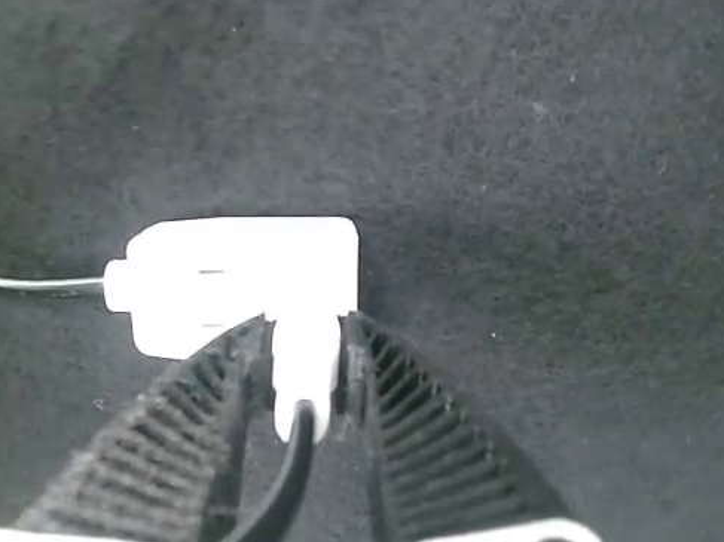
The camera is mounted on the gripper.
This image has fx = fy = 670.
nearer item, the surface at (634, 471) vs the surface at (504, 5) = The surface at (504, 5).
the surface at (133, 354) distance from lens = 0.17 metres.
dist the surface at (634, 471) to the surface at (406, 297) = 0.07 metres.
